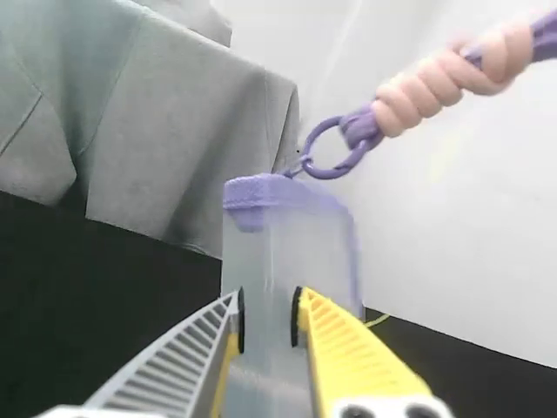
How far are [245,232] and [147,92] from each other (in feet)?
1.412

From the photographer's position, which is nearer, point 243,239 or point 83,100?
point 243,239

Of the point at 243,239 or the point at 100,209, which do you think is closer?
the point at 243,239

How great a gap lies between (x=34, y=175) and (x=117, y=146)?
0.114 metres

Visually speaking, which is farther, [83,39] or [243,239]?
[83,39]

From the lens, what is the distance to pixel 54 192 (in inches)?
21.69

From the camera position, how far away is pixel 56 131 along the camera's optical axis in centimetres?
52.9

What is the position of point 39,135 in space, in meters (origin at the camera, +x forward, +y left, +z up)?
(0.525, 0.303, 0.092)

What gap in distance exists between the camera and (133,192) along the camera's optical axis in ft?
1.899

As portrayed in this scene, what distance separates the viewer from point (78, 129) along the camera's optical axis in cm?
53.8

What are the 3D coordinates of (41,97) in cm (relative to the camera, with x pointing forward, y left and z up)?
(51.3, 29.5, 13.9)

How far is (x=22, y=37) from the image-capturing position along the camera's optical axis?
48.7 centimetres

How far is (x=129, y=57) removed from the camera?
52.7cm

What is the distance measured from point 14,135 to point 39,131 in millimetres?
31

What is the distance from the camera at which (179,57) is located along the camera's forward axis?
52.9 centimetres

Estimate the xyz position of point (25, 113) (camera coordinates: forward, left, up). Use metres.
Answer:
(0.515, 0.316, 0.118)

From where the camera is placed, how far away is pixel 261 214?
0.174 m

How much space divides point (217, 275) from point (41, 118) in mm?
315

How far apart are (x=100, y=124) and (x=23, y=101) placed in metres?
0.094

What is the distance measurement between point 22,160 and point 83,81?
0.436ft

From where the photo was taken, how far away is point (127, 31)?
512 mm
